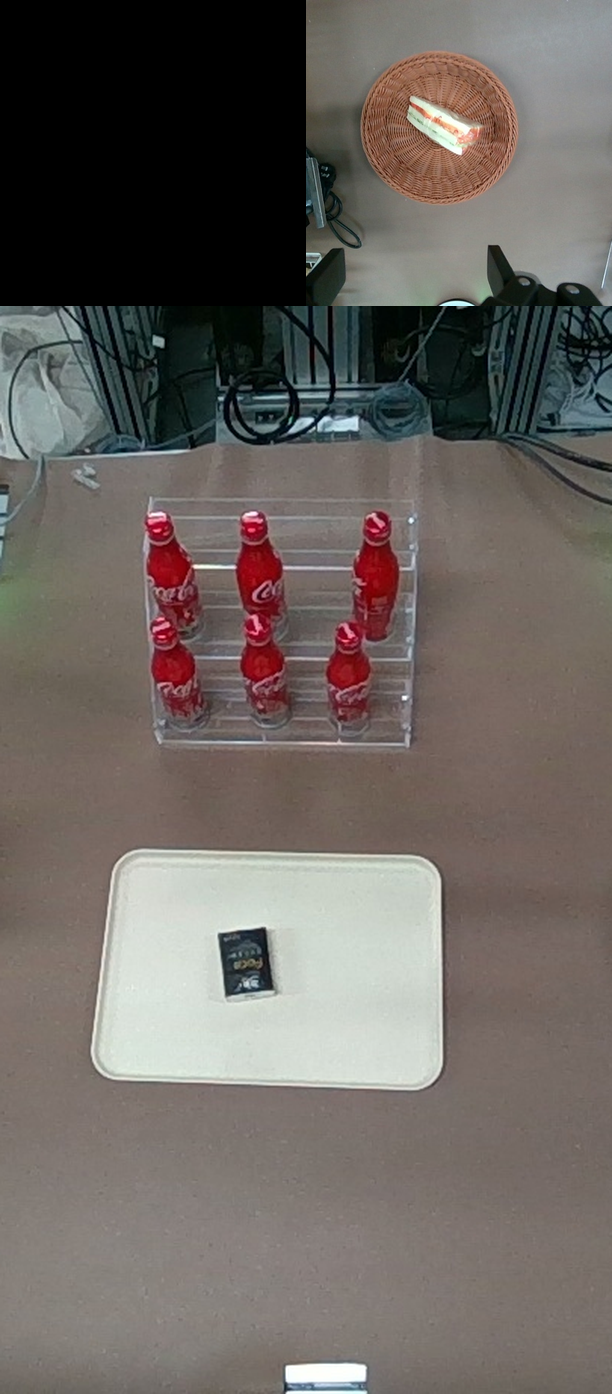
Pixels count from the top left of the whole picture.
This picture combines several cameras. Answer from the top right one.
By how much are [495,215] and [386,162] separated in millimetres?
280

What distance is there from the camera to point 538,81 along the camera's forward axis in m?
0.489

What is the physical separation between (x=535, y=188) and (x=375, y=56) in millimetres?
435

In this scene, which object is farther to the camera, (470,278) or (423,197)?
(470,278)

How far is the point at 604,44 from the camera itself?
47.1cm

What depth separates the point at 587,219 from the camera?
0.589 meters

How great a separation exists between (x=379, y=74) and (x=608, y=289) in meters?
0.773

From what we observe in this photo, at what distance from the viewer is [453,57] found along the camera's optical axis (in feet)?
1.396

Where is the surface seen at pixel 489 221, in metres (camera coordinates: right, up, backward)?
(0.071, -0.163, -0.586)

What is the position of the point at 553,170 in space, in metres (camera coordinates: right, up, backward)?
(0.208, -0.039, -0.549)

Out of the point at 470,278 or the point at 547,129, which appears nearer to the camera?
the point at 547,129

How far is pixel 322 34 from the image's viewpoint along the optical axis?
454 mm

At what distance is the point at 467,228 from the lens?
592mm

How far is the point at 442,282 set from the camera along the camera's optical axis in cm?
64.2

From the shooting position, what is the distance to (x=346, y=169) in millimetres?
537

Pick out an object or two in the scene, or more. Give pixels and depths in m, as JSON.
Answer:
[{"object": "basket", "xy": [382, 150], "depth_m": 0.493}]

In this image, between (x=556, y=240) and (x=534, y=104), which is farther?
(x=556, y=240)

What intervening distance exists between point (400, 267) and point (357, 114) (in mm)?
398
